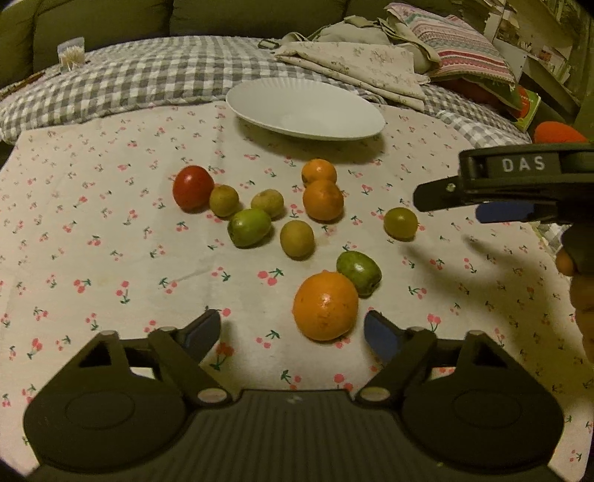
| closer one (the white plate at (x=304, y=109), the cherry-print cloth at (x=111, y=222)) | the cherry-print cloth |
| deeper of the large orange at (x=326, y=305) and the green fruit at (x=359, y=272) | the green fruit |
| the red tomato at (x=193, y=187) depth from viewpoint | 214mm |
| breadth of the large orange at (x=326, y=305) | 42mm |
